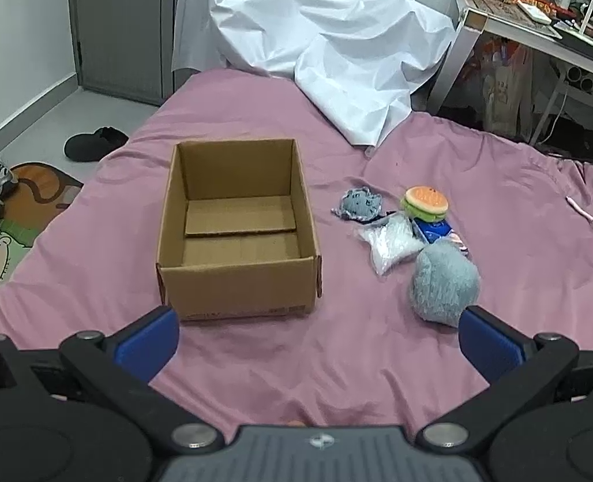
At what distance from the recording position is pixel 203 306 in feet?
1.43

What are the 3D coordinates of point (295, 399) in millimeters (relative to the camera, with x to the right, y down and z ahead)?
(-2, 154, 400)

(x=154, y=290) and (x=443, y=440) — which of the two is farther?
(x=154, y=290)

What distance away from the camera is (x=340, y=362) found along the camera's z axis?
0.44m

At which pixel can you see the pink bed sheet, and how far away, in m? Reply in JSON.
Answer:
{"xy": [498, 191], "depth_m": 0.657}

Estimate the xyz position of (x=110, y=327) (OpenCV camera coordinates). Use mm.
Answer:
(-206, 98, 441)

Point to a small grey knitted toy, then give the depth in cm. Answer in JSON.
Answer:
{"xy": [361, 204], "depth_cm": 58.8}

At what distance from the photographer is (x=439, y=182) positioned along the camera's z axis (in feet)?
2.12

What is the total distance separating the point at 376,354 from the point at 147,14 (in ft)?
4.72

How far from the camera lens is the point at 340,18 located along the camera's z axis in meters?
0.90

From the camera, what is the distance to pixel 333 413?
1.292 ft

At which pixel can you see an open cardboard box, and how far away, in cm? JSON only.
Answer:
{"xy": [237, 230], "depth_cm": 54.7}

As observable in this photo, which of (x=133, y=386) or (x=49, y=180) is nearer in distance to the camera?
(x=133, y=386)

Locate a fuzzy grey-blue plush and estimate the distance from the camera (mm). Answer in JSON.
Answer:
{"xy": [443, 284], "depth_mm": 429}

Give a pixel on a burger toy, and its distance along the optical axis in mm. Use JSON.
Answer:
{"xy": [424, 203], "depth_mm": 542}

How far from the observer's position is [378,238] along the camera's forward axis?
1.752 ft

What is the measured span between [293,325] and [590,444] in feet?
1.39

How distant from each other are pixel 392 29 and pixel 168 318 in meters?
0.90

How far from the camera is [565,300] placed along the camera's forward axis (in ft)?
1.69

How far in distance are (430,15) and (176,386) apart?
0.88 meters

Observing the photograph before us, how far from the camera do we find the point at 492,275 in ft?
1.74

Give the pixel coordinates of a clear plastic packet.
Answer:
(391, 247)

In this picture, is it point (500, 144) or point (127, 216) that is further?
point (500, 144)
